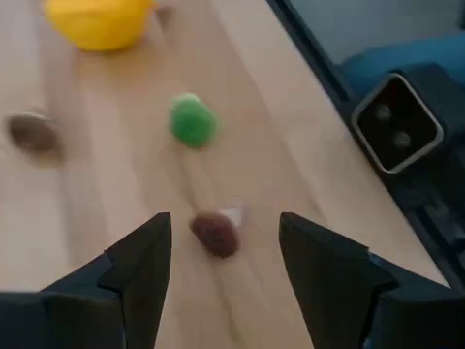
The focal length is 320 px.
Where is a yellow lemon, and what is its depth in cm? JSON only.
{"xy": [100, 19], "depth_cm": 20.2}
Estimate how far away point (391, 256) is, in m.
0.17
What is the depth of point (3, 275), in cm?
16.1
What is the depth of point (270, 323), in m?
0.15
